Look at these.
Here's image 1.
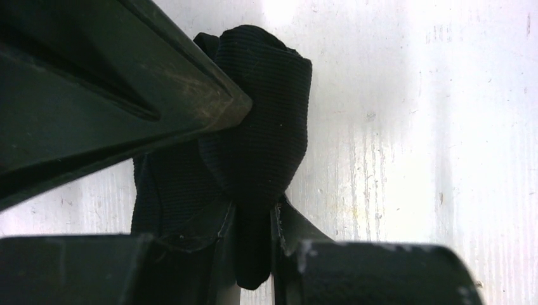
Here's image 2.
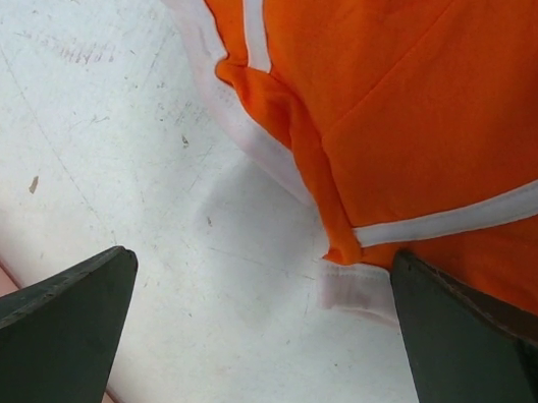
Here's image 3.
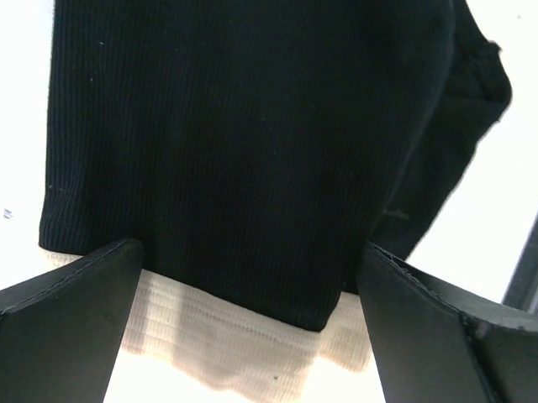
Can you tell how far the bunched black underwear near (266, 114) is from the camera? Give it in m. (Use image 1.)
Looks like 0.105 meters.

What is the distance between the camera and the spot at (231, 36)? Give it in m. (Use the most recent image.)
0.123 meters.

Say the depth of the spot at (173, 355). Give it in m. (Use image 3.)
I'd estimate 0.151 meters.

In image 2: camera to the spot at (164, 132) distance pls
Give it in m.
0.176 meters.

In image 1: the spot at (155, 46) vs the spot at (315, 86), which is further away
Probably the spot at (315, 86).

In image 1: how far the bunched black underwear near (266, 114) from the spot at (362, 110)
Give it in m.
~0.065 meters

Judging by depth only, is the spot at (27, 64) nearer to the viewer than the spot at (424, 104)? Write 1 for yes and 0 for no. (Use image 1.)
1

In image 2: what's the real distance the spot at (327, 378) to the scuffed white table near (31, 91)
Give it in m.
I'd say 0.182 meters.

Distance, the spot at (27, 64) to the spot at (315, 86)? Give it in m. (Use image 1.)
Approximately 0.119 meters.

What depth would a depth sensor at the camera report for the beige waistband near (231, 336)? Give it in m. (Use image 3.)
The depth is 0.148 meters.

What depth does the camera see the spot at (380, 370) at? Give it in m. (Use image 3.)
0.116 meters from the camera.

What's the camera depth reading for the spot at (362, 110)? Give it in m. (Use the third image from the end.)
0.144 meters.

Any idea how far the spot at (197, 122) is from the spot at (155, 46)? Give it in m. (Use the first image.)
0.025 meters

